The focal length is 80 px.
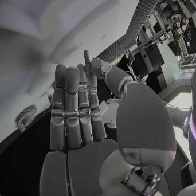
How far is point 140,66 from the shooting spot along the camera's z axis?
1.10 metres

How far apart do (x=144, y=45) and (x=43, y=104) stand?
1.36 m

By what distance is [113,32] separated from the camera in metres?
0.15

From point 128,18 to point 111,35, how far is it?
0.05 meters

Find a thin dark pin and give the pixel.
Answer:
[86, 61]

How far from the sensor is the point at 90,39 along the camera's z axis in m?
0.12

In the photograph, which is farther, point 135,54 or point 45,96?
point 135,54

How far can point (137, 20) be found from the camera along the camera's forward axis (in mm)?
159

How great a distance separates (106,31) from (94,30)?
0.124 feet

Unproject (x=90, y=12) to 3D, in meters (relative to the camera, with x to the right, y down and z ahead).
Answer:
(-0.010, -0.073, 0.062)

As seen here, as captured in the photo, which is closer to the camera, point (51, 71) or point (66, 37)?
point (66, 37)

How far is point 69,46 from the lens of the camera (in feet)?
0.31

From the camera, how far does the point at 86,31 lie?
3.50 inches

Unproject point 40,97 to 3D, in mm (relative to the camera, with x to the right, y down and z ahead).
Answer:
(-144, 0, 165)

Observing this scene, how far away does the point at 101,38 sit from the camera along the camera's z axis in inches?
5.49

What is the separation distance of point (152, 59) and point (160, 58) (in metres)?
0.16

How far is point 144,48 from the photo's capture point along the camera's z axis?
3.225 feet

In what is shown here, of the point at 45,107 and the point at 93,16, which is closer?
the point at 93,16
